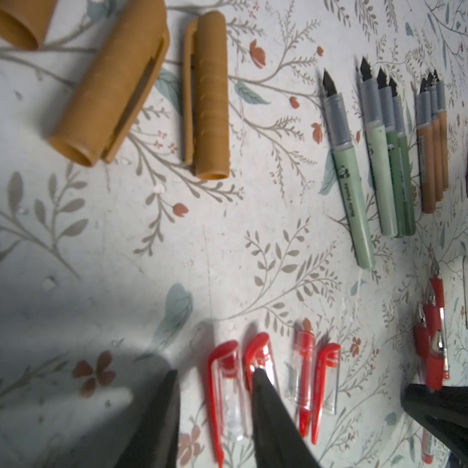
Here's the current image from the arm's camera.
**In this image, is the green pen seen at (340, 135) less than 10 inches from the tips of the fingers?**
yep

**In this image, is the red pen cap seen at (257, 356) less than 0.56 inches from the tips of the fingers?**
nope

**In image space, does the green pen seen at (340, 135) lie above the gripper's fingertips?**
yep

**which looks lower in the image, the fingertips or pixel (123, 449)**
pixel (123, 449)

